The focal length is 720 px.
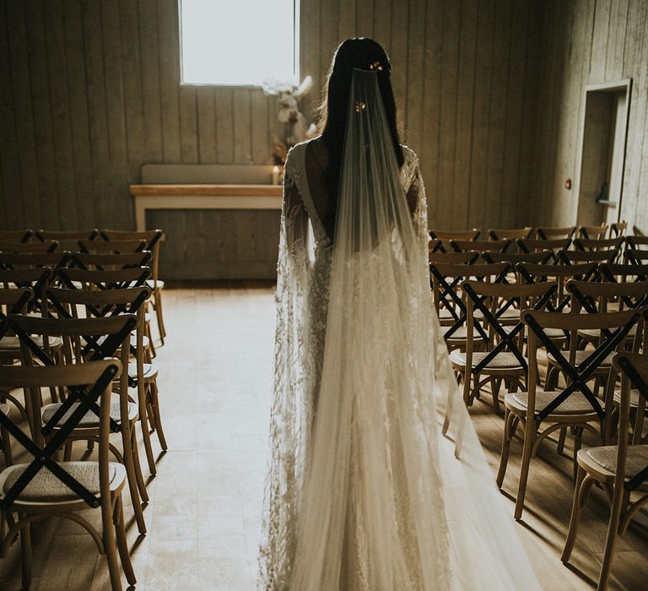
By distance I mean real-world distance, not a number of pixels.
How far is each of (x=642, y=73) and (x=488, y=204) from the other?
3.02 meters

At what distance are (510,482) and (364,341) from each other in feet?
5.73

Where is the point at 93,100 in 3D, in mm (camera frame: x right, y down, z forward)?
(-2918, -2459, 9125)

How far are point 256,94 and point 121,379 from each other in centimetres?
712

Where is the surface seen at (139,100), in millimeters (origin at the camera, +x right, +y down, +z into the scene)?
(-2349, -2489, 9195)

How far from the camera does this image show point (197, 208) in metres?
8.80

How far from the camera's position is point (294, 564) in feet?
7.74

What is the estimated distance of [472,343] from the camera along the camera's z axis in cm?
391

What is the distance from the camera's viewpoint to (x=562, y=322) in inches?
119

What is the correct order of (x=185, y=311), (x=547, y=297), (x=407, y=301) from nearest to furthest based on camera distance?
(x=407, y=301)
(x=547, y=297)
(x=185, y=311)

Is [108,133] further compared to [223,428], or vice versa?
[108,133]

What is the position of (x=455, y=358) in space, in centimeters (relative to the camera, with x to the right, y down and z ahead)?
(77, 37, 424)

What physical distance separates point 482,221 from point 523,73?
82.2 inches

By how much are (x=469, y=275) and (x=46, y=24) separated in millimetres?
6942

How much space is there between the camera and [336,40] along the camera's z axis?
31.2 feet

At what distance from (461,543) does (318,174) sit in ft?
4.51

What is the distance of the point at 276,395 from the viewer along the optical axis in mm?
2561

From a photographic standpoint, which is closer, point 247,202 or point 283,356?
point 283,356

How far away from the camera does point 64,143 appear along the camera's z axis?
917 centimetres

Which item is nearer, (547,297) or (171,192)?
(547,297)

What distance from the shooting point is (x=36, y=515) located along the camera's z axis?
8.07 ft

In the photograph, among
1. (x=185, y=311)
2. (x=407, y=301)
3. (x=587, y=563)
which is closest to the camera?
(x=407, y=301)

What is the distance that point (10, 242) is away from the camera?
18.0ft
